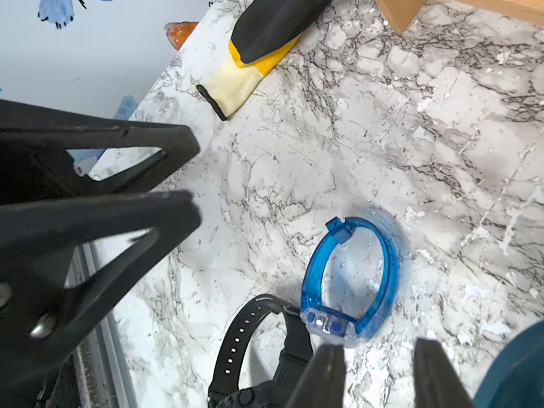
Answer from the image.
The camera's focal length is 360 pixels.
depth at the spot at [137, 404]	381 millimeters
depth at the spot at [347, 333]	231 millimeters
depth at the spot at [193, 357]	350 millimeters
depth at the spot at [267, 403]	227 millimeters
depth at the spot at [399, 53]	287 millimeters
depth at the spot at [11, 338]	141 millimeters
